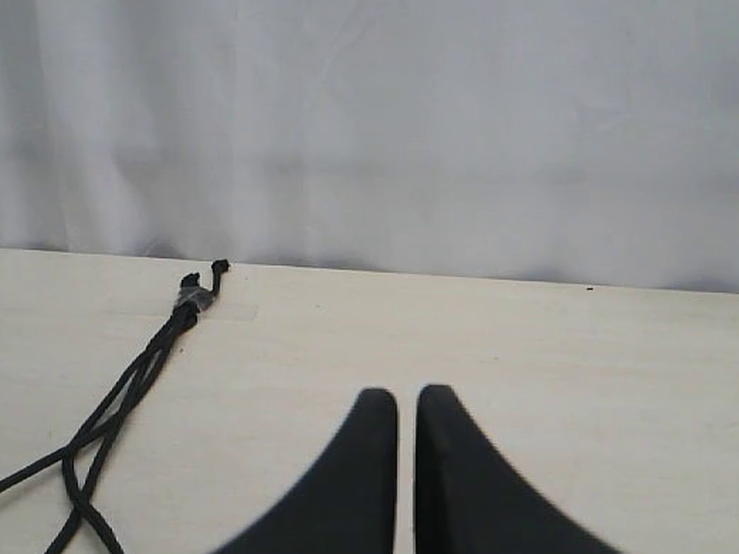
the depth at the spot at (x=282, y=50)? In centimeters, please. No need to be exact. Around 66 cm.
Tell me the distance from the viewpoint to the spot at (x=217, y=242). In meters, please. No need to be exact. I'd say 0.77 m.
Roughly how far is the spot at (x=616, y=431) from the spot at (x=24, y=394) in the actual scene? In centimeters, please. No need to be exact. Around 44 cm, point to point.
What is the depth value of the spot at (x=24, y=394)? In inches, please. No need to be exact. Looks like 21 in.
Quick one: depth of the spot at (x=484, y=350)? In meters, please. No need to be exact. About 0.60 m from the camera.
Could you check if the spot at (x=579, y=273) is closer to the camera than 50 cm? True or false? false
